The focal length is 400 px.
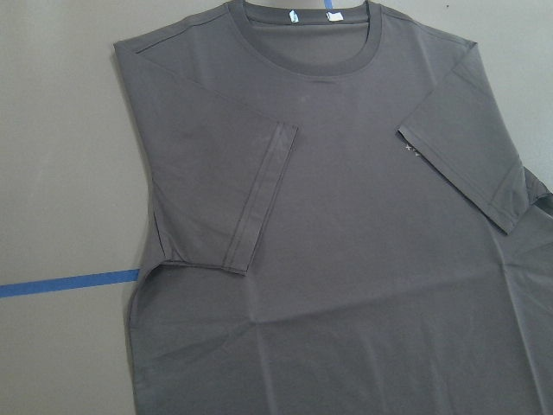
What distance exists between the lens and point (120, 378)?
0.33 metres

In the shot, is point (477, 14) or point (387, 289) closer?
point (387, 289)

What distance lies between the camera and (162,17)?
1.462ft

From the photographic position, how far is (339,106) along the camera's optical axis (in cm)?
46.5

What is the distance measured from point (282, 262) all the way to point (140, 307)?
0.438 ft

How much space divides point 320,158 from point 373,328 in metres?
0.18

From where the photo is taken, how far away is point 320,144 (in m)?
0.44

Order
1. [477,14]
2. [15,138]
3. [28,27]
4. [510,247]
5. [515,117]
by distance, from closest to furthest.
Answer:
[15,138], [28,27], [510,247], [515,117], [477,14]

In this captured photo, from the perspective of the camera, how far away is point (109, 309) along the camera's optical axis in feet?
1.11

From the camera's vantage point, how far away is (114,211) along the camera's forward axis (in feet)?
1.20

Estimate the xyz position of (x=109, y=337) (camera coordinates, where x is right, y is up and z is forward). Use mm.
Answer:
(-139, -106, 332)

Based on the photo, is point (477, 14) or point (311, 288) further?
point (477, 14)

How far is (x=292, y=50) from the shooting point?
0.47m

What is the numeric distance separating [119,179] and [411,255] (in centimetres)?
30.3

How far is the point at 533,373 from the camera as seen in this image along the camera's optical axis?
41.2cm

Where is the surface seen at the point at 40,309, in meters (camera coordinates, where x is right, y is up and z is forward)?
(-0.193, -0.081, 0.326)

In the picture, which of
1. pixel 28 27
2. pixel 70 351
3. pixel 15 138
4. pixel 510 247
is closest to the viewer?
pixel 70 351

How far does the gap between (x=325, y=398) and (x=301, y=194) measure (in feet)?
0.63

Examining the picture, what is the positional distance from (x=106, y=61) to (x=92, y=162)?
0.372 ft

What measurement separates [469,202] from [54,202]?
43.2cm

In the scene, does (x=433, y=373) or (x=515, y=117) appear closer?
(x=433, y=373)

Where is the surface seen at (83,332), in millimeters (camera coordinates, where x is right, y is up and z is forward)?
(-159, -100, 329)

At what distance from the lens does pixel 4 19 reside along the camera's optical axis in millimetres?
399
